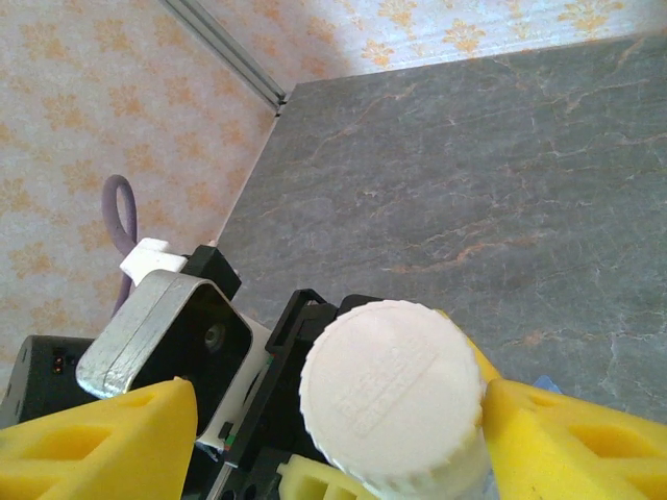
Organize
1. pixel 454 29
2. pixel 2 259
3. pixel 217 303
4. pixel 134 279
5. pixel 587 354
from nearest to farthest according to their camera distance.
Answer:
pixel 217 303 < pixel 134 279 < pixel 587 354 < pixel 454 29 < pixel 2 259

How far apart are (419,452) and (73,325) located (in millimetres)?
731

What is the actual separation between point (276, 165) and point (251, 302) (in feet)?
0.834

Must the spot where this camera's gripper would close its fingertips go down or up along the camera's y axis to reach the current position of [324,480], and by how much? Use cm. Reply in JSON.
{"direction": "down", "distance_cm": 3.9}

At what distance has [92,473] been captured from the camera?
0.056 meters

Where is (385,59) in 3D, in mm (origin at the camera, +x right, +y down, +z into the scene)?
(74, -290, 630)

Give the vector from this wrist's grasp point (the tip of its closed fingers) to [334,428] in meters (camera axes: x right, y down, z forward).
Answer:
(-0.001, 0.002, -0.010)

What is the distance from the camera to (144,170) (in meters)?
0.696

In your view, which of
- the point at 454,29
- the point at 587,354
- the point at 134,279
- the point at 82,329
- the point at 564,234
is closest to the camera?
the point at 134,279

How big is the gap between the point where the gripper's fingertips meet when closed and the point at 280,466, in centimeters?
6.1

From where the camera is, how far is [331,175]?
2.040ft

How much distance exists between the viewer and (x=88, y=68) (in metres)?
0.610

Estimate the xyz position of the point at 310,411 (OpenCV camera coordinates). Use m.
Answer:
(-0.006, 0.035, 0.087)

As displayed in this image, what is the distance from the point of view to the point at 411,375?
3.40 inches

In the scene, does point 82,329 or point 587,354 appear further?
point 82,329

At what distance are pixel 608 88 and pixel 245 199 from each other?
55.0cm

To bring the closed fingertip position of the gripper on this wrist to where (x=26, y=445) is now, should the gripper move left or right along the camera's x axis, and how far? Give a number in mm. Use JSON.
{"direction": "left", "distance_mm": 49}

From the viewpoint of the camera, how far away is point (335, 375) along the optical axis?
0.292 feet

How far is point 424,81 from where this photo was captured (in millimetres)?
591

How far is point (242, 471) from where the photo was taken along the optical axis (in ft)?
0.467

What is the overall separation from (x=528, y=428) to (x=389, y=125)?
1.849 ft

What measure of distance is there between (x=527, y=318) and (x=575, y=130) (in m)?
0.209

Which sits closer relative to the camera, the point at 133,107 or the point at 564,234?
the point at 564,234

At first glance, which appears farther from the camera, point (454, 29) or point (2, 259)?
point (2, 259)

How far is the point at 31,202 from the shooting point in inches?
23.12

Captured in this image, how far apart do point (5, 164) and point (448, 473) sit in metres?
0.699

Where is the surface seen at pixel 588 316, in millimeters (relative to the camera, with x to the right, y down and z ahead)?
(218, 60, 351)
